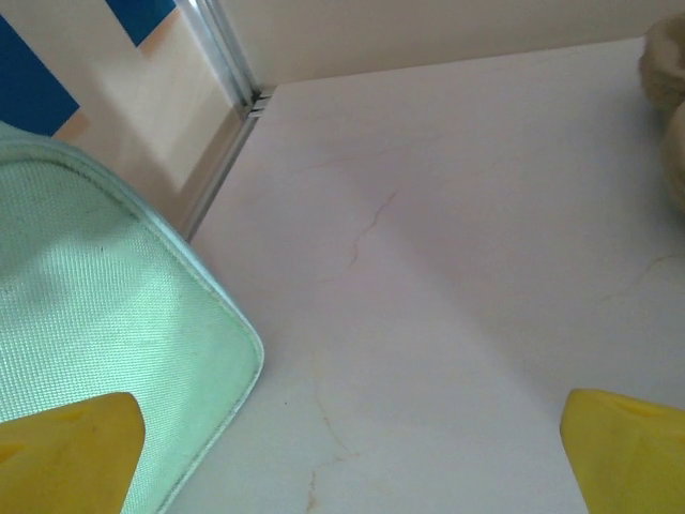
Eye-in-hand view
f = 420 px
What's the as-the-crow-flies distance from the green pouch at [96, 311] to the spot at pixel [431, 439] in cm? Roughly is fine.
I'd say 20 centimeters.
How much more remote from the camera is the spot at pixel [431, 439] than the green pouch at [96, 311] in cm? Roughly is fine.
Estimated 7 centimeters.
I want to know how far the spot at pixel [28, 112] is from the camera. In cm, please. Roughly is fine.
35 centimeters.
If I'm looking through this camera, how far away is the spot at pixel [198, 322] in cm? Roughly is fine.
Approximately 23 centimeters.
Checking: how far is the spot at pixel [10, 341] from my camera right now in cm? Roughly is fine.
The spot at pixel [10, 341] sits about 16 centimeters away.
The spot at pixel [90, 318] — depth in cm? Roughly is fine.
Its depth is about 18 centimeters.
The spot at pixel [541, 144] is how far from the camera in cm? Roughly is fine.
39 centimeters from the camera.
